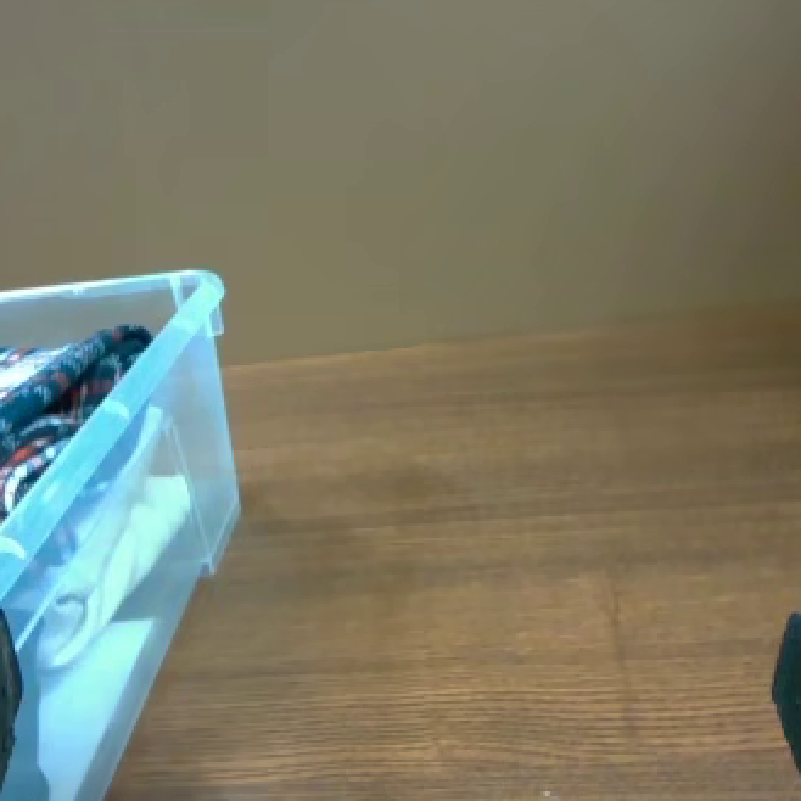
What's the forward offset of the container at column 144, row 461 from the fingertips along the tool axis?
20.0 centimeters
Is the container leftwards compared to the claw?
yes
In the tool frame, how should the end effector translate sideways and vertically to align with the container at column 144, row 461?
left by 11.1 centimeters and down by 9.9 centimeters
